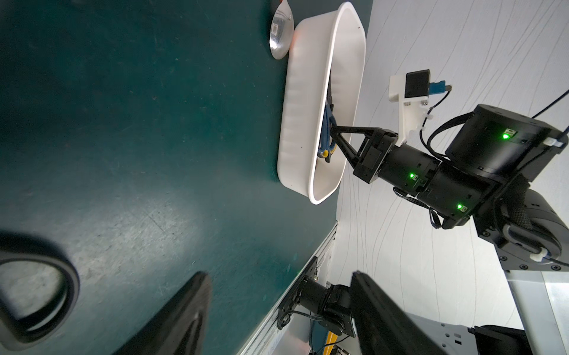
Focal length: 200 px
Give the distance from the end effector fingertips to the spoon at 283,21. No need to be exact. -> 24 centimetres
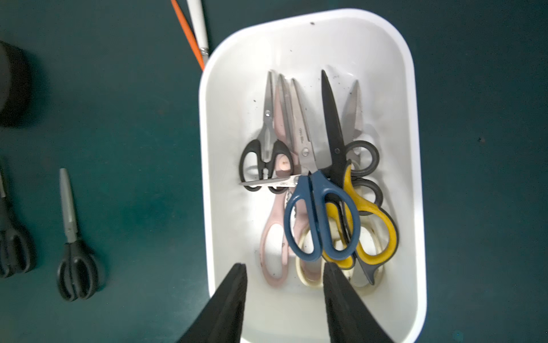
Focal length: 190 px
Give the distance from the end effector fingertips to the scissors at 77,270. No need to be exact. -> 32 centimetres
